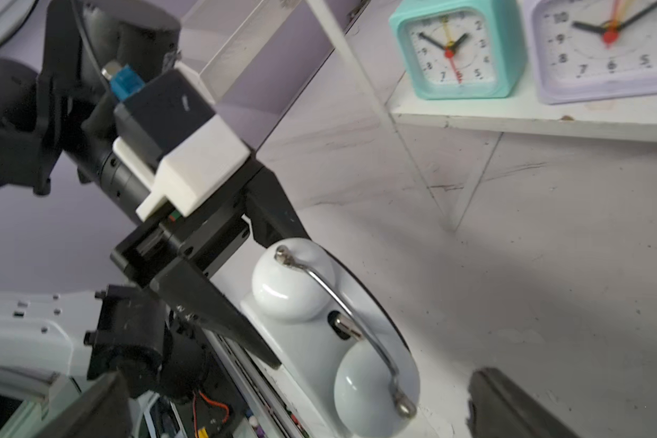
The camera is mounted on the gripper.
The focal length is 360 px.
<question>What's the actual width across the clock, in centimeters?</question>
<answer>4.6 centimeters.</answer>
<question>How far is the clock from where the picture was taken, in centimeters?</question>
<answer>15.0 centimeters.</answer>
